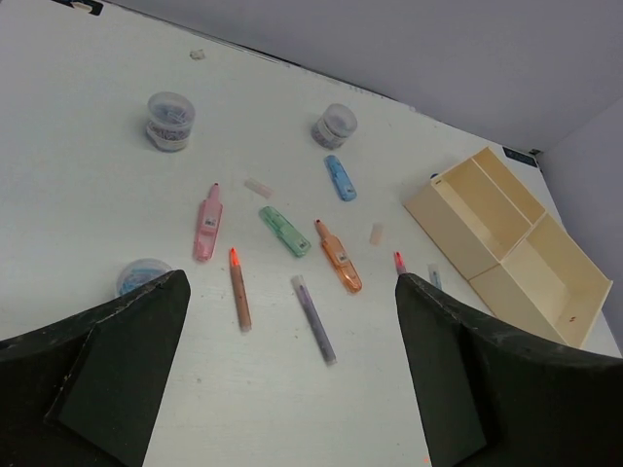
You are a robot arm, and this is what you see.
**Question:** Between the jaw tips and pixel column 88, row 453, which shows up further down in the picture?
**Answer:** In the picture, pixel column 88, row 453 appears further down.

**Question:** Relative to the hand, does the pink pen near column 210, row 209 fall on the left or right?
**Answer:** Looks like left.

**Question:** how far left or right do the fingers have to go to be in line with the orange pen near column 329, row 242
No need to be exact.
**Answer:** Looks like 4 centimeters right.

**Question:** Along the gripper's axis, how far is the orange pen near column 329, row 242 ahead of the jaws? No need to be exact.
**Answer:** Roughly 26 centimeters.

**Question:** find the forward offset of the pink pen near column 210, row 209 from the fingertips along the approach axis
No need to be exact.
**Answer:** 26 centimeters forward.

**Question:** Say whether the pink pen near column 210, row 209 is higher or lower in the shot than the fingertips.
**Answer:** In the shot, the pink pen near column 210, row 209 appears higher than the fingertips.

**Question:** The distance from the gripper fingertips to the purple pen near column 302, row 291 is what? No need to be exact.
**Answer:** About 35 centimeters from the purple pen near column 302, row 291.

